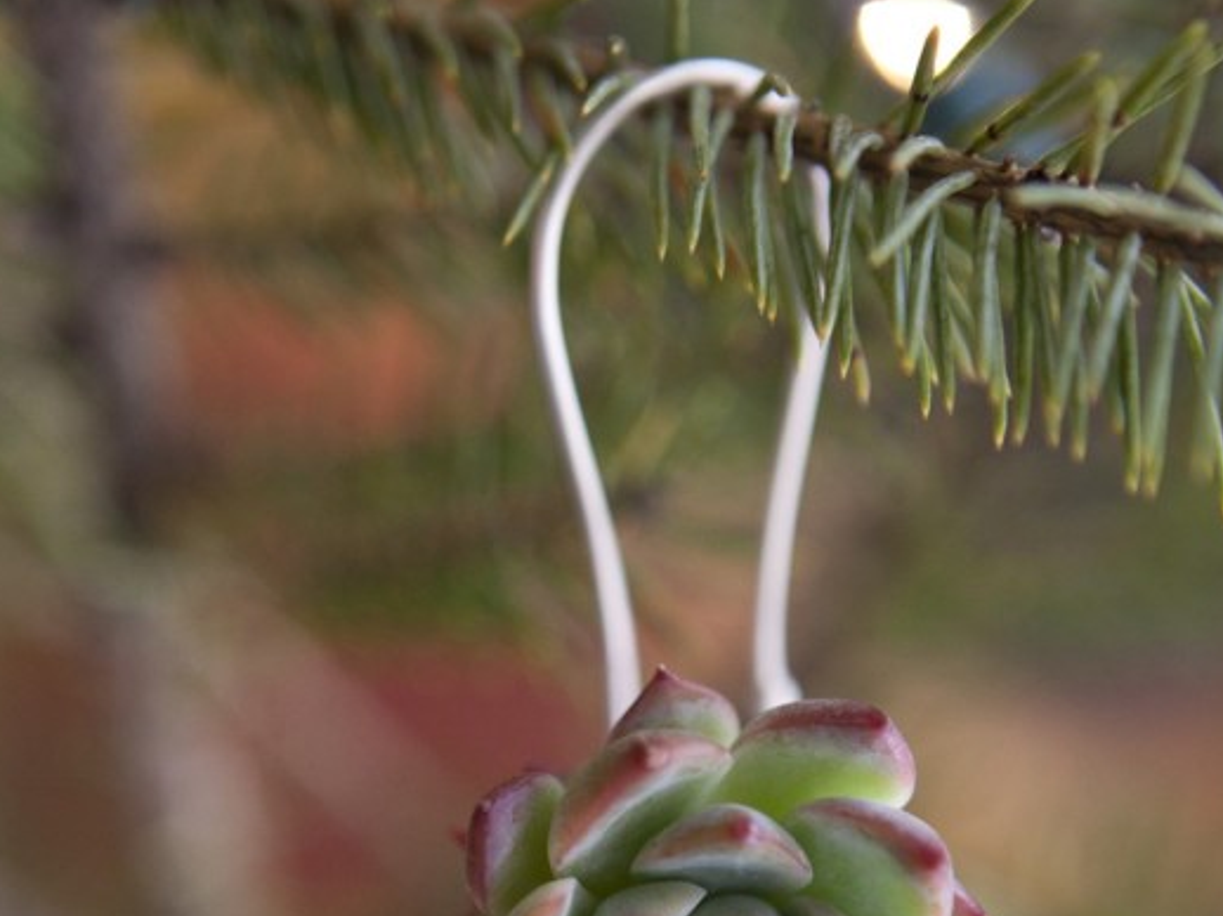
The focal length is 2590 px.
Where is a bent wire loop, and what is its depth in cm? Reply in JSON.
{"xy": [577, 428], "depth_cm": 21.4}
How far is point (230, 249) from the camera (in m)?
0.300
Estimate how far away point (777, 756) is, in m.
0.196
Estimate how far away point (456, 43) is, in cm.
21.7
